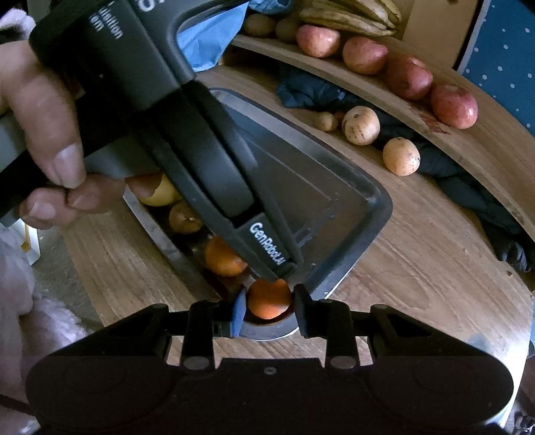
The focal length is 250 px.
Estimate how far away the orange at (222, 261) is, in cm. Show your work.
True span: about 3.0 cm
Edges: (206, 245), (236, 275)
Span in the image = sqrt((236 - 206)^2 + (275 - 245)^2) = 42 px
Distance from the camera = focal length * true span / span in the image = 250 * 3.0 / 42 = 17.9 cm
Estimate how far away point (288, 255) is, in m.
0.11
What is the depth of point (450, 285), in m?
0.20
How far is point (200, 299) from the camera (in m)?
0.17
